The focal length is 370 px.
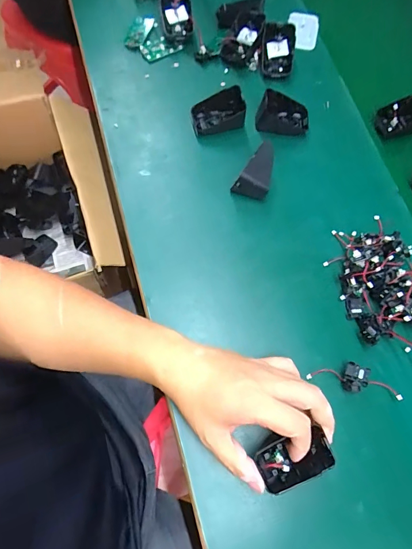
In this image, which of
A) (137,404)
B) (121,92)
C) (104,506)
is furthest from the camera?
(137,404)

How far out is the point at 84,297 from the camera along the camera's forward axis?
0.38m

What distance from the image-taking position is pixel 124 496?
0.44m

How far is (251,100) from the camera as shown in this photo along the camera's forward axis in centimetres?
50.4

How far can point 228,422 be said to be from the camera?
0.33 meters

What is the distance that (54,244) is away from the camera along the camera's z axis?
2.617ft

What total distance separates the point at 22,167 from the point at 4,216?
0.11 m

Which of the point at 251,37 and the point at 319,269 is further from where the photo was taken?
the point at 251,37

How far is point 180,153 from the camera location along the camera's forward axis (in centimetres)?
48.3

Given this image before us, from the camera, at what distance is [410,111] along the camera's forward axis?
1.627 ft

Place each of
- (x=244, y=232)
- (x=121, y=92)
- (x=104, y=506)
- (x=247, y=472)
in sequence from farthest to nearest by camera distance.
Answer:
(x=121, y=92)
(x=244, y=232)
(x=104, y=506)
(x=247, y=472)

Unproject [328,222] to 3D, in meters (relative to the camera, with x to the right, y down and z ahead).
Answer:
(0.150, -0.063, 0.458)

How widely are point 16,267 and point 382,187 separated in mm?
442

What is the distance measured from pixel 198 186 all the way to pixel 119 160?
0.352 feet

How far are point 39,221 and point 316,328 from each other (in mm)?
619

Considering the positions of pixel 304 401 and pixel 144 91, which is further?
pixel 144 91

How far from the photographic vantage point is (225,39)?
20.52 inches

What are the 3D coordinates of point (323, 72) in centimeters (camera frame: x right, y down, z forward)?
(16.4, -28.4, 52.3)

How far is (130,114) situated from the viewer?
49.9cm

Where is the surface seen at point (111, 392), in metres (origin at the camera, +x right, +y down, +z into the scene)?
(-0.133, 0.166, 0.524)

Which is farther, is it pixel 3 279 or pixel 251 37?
pixel 251 37

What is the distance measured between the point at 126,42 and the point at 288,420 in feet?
1.73

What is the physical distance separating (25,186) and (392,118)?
0.69 m
